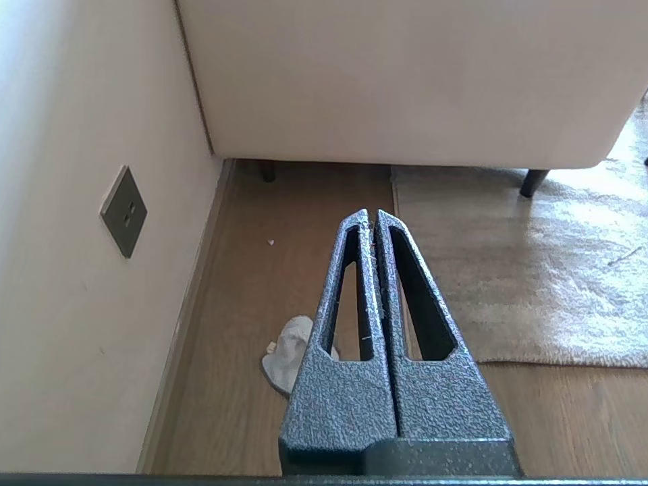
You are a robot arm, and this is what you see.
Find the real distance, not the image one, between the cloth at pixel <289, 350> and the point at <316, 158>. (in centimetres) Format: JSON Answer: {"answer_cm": 40.3}
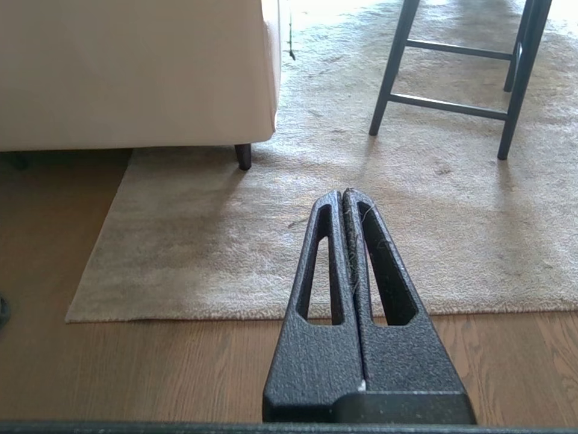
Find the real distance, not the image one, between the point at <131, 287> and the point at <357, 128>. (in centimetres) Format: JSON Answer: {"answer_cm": 75.5}
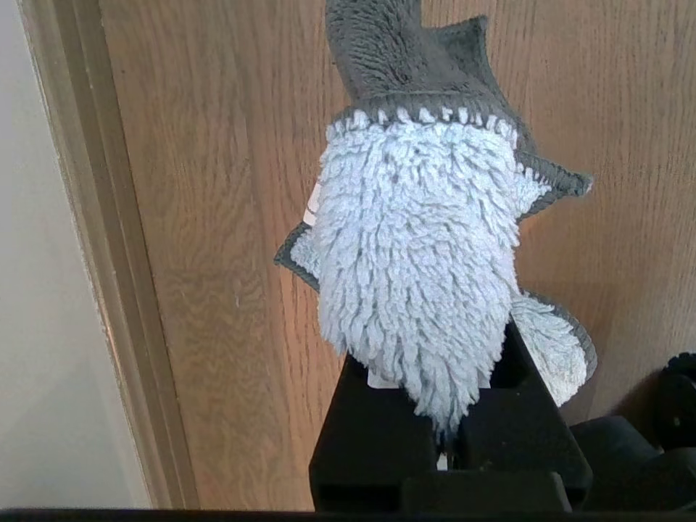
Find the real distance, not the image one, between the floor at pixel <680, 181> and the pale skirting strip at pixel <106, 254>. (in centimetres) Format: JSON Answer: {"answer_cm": 53.7}
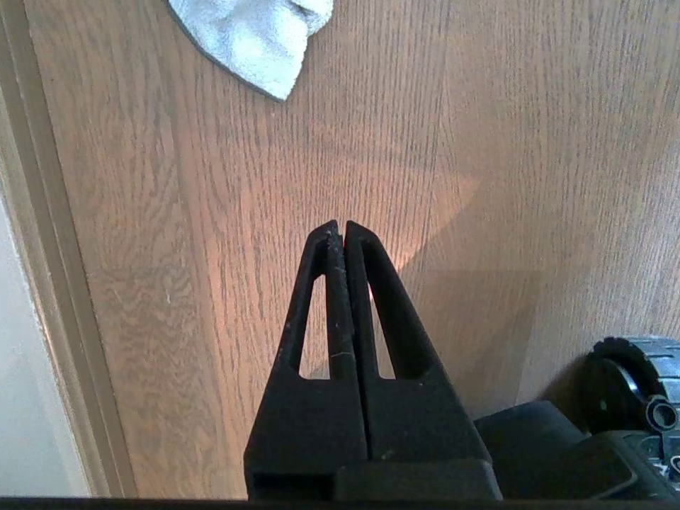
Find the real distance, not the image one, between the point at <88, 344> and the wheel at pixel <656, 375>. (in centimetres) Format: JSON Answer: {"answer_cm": 56.6}
